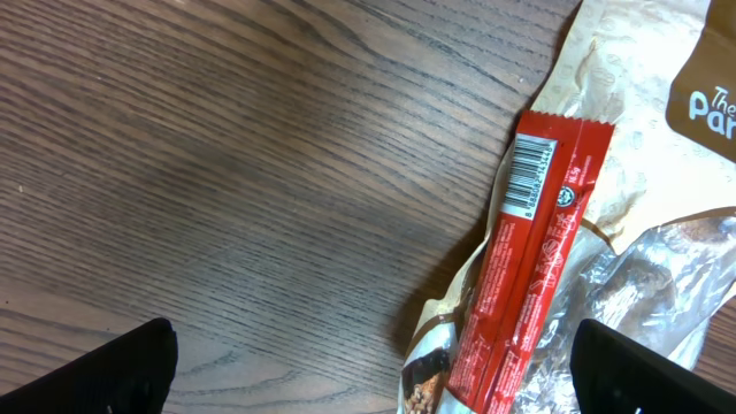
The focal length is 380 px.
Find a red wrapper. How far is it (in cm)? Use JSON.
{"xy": [560, 145], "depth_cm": 14.4}
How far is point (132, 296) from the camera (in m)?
0.168
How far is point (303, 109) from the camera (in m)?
0.152
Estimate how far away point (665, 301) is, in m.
0.154
